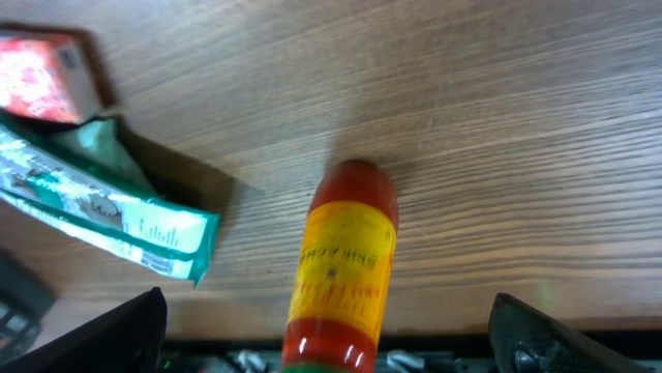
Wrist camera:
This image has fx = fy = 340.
- the bottle distance (gripper tips): 8.3 cm.
- fingertip-to-packet at pixel column 86, row 197 distance: 23.5 cm.
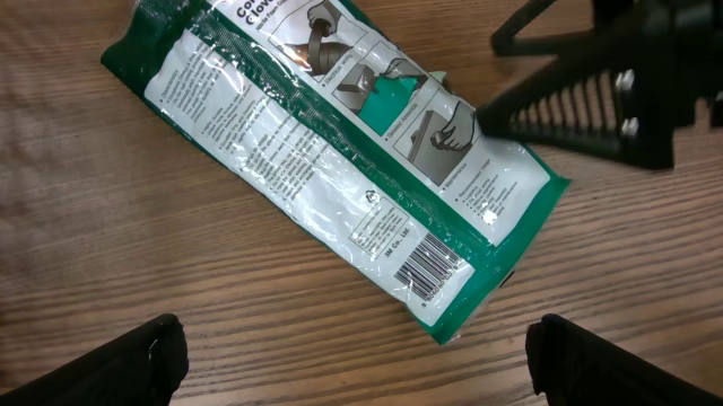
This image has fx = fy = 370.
- the package at pixel column 275, row 78 distance (gripper tips): 16.7 cm.
- fingertip-to-barcode distance: 14.4 cm.
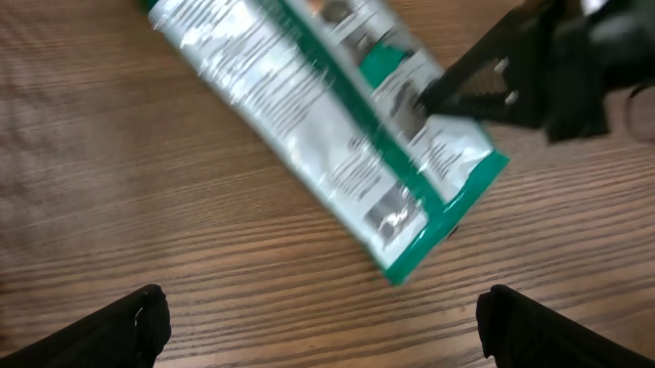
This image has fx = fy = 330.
- the package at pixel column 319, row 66 distance (gripper tips): 18.4 cm.
- fingertip-to-barcode at pixel column 394, row 211 distance: 16.3 cm.
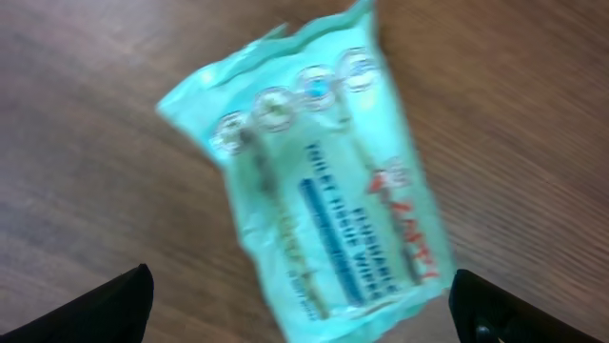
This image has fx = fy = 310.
- the pale green toilet tissue packet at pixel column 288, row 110 distance (gripper tips): 5.5 cm.
